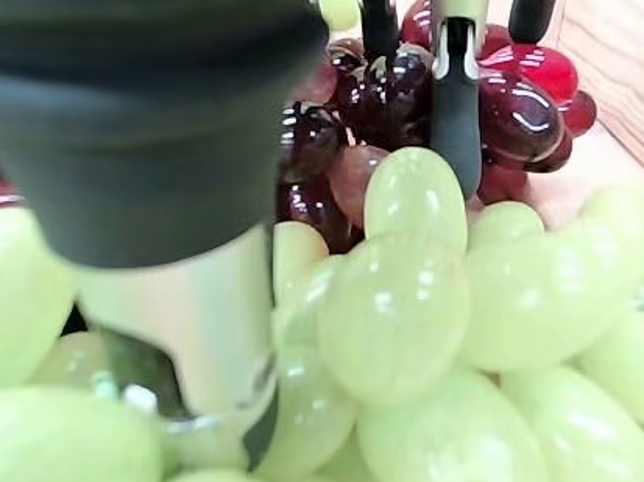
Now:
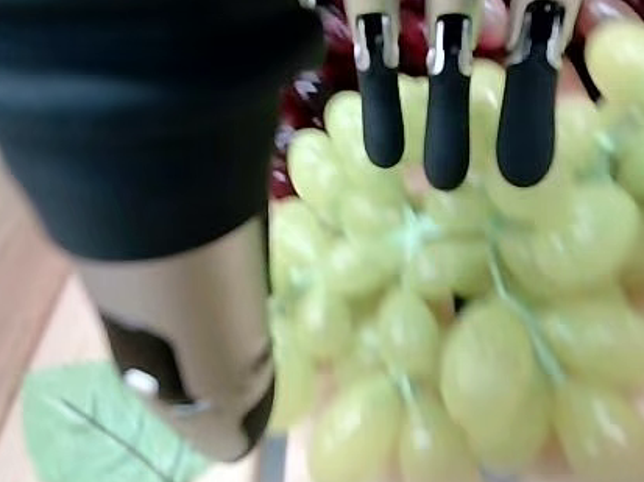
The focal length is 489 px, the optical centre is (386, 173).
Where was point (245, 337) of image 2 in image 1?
on the gripper
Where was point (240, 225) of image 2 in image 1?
on the gripper
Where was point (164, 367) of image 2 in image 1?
on the gripper
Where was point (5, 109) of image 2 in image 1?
on the gripper
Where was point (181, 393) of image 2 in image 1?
on the gripper
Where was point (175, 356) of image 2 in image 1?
on the gripper
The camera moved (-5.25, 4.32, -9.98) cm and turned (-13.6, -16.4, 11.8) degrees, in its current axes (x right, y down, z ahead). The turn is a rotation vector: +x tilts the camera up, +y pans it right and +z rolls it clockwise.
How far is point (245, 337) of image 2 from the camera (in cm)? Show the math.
Same point in image 1: it moves with the camera, so can't triangulate
Estimated depth ≈ 7.5 cm
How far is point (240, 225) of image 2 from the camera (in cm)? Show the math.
Same point in image 1: it moves with the camera, so can't triangulate
Estimated depth ≈ 6.4 cm
